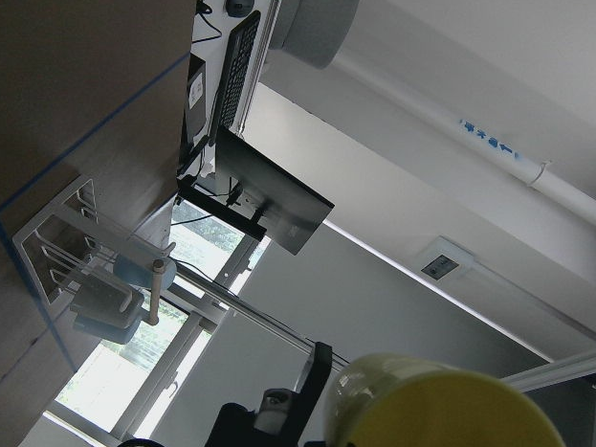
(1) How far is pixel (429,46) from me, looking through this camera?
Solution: 2.520 meters.
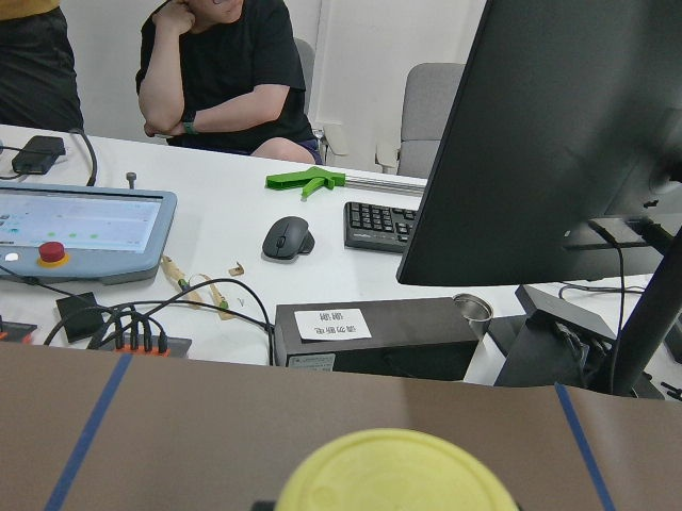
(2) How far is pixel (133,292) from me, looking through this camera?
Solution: 0.650 meters.
